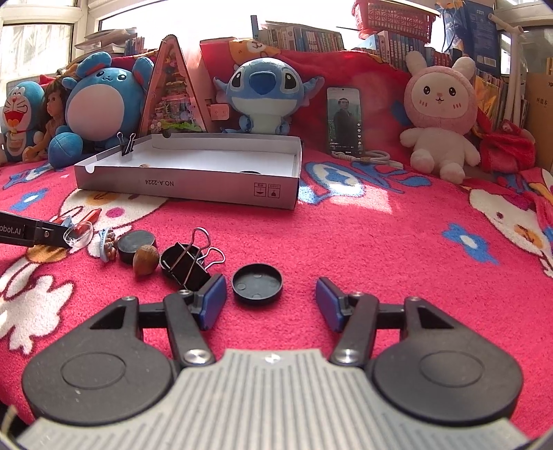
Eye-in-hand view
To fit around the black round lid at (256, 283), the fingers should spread 0.03 m.
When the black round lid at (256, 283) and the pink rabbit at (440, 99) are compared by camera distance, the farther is the pink rabbit.
